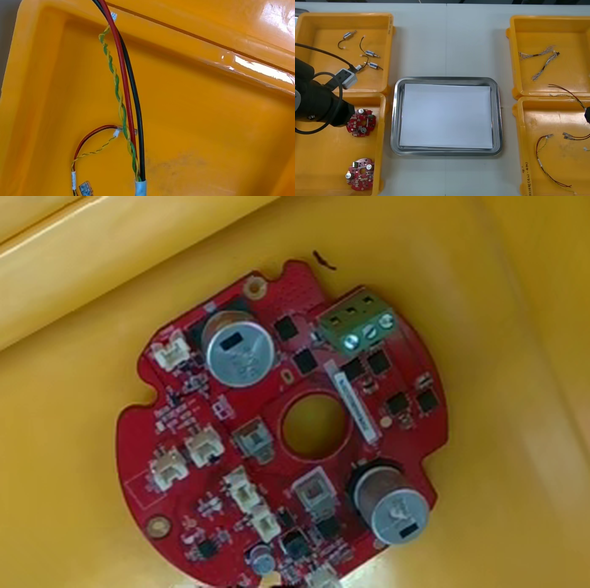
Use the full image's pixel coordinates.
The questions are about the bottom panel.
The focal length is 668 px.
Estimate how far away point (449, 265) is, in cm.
18.0
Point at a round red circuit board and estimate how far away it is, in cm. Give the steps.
Pixel: (278, 438)
Opposite edges: (139, 528), (426, 348)
Size in the image = sqrt((426 - 139)^2 + (528 - 348)^2) = 339 px
Physical size ≈ 9.2 cm
Depth = focal length * physical size / size in the image = 668 * 9.2 / 339 = 18.1 cm
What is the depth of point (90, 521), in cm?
19.6
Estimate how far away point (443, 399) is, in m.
0.18
